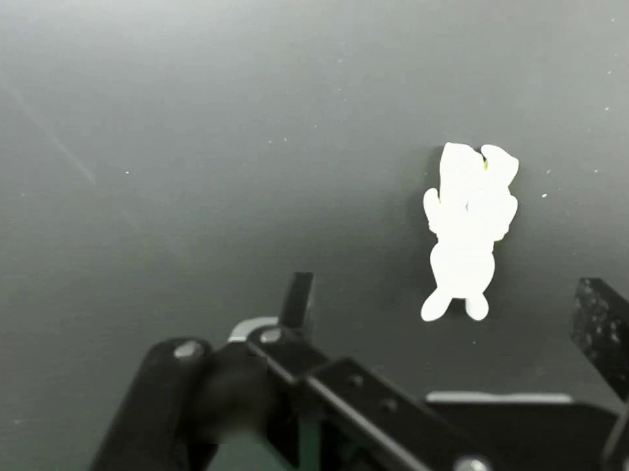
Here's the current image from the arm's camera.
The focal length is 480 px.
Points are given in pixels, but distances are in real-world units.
Question: How far is pixel (221, 92) located from pixel (591, 430)?
Answer: approximately 0.241 m

Question: Of the two, pixel (249, 392) and the plush toy located at (468, 229), which one is farther back?
Answer: the plush toy located at (468, 229)

Question: Between pixel (135, 224) and pixel (591, 430), which is at greater depth?
Answer: pixel (135, 224)

Question: At what distance from the camera does pixel (528, 156) appear?
Answer: approximately 0.249 m

Question: What is the range offset of pixel (221, 92) behind pixel (407, 439)?
Answer: approximately 0.196 m

Question: Looking at this photo, what's the depth of pixel (291, 59)?
Answer: approximately 0.258 m

Question: Estimate how far pixel (528, 156) lies from the plush toy located at (468, 229) in the physical scene.
Answer: approximately 0.051 m

Question: I want to know how far pixel (407, 439) is from pixel (291, 59).
Answer: approximately 0.225 m

